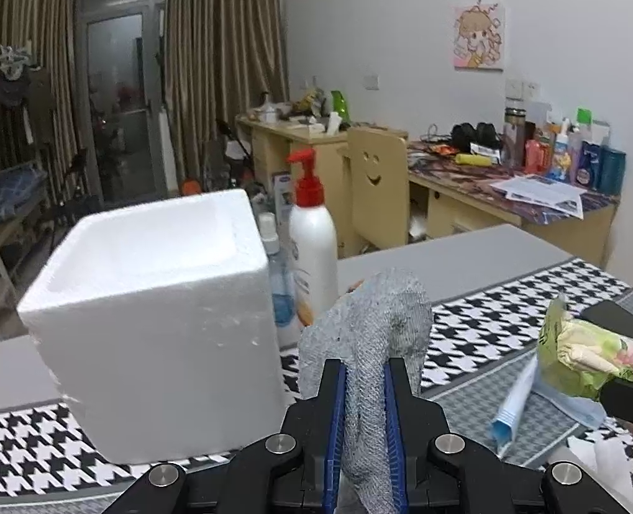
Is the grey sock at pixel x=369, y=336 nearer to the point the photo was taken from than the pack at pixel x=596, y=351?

yes

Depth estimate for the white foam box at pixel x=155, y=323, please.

Close to 21.7 centimeters.

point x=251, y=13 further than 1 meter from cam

yes

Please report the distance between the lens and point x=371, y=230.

It's about 140.3 centimeters away.

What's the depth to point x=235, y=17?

Looks like 313.3 centimeters.

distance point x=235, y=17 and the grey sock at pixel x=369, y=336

Looks like 391.3 centimeters.

